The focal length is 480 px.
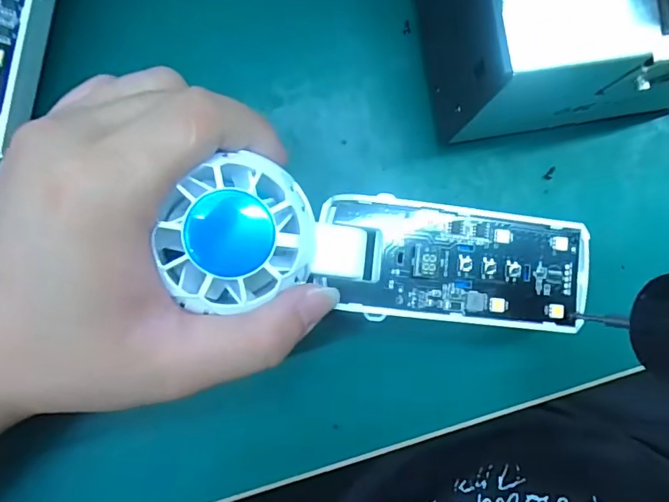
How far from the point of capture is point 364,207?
18.4 cm

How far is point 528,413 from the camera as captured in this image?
32.2cm

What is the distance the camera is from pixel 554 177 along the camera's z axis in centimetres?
21.9

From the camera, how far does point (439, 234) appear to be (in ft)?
0.62

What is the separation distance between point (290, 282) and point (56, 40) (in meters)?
0.15

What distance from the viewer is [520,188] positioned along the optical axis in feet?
0.72

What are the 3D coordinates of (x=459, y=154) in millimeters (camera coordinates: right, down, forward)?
(58, -45, 219)

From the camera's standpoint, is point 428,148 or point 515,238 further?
point 428,148

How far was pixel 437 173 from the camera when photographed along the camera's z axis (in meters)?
0.22

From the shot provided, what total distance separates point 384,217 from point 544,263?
69 millimetres

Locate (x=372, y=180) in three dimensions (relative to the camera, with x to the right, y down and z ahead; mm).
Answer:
(17, -32, 217)

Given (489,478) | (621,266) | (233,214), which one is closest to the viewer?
(233,214)

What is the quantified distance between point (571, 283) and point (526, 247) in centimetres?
2.4

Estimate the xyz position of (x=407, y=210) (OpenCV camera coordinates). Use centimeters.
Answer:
(2.9, -1.6, 18.7)

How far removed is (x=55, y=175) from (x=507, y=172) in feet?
0.58

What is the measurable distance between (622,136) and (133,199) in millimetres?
216

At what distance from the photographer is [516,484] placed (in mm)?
257

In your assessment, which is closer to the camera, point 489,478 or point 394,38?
point 394,38

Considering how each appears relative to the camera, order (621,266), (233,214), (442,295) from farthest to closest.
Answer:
(621,266) > (442,295) > (233,214)

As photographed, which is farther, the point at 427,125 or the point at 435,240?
the point at 427,125

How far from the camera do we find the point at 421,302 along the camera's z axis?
0.18 meters

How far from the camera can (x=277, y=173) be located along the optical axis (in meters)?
0.17

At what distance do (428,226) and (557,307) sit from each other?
0.206ft
